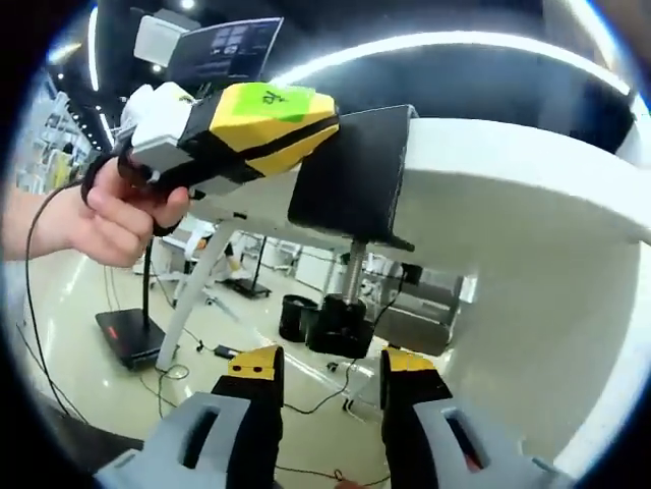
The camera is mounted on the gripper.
> How far would I have to move to get from the spot at pixel [315, 219] to the spot at pixel [252, 120] in a straight line? In m, please. Round it.
0.05 metres
> Give the range difference of the spot at pixel [272, 254] relative to the spot at pixel [383, 200]. In m, please. Round it.
3.20 metres
> What depth does the camera see the spot at pixel [310, 126] at? In m, please. Round it.
0.08 metres
> What's the depth of the spot at pixel [252, 120] in this frame? In m, please. Round it.
0.06 metres
